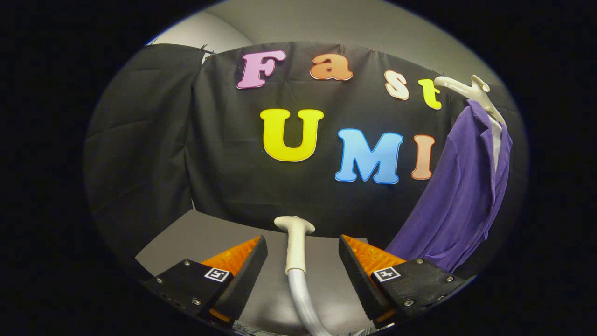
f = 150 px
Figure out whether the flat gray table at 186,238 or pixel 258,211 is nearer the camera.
the flat gray table at 186,238
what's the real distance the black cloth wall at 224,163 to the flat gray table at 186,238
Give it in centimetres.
~52.8 cm
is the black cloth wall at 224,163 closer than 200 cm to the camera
yes
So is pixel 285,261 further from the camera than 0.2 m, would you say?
yes
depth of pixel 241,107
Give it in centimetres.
~66.1 cm
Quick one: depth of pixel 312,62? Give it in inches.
~25.2 in
